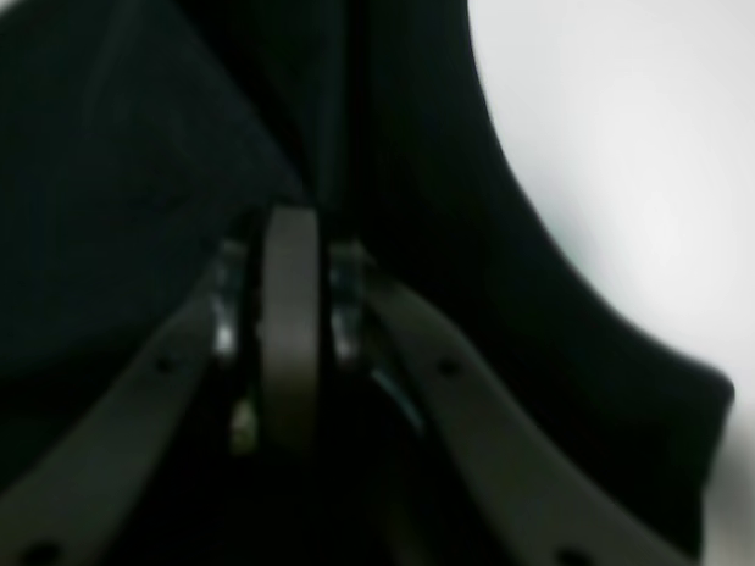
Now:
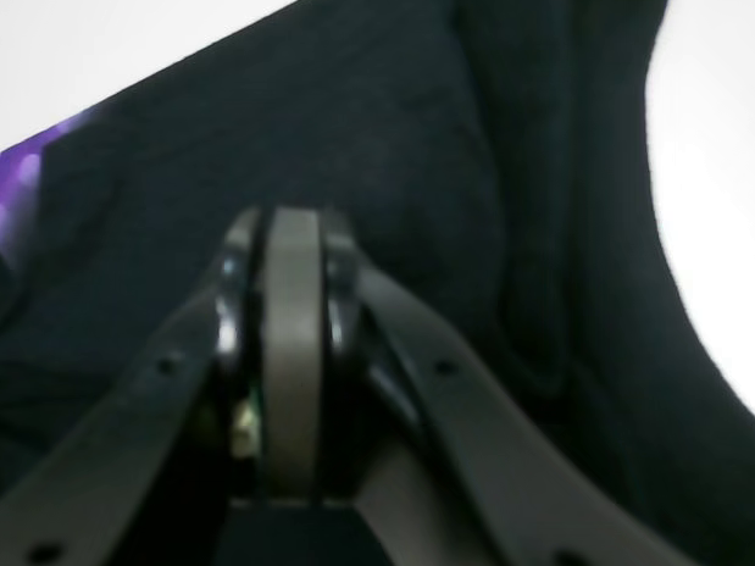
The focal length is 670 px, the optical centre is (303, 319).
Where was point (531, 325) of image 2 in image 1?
[190, 95]
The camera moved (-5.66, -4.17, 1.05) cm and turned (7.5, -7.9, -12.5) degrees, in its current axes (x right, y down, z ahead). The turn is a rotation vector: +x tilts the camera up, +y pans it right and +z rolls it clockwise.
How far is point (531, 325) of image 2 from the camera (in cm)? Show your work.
Same point in image 1: (190, 95)
Lens distortion: small
With the camera's turn undone = (190, 95) rotated by (-7.5, 7.9, 12.5) degrees = (325, 182)
Disparity in x = 325 − 531 = -206 px
Pixels from centre = 325 − 303 = 22 px
Depth = (focal length × move right − pixels from centre × move ahead) ÷ disparity = (670 × (-5.66) − 22 × 1.05) ÷ (-206) = (-3792.2 − 23.1) ÷ (-206) = -3815.3 ÷ (-206) = 18.5 cm
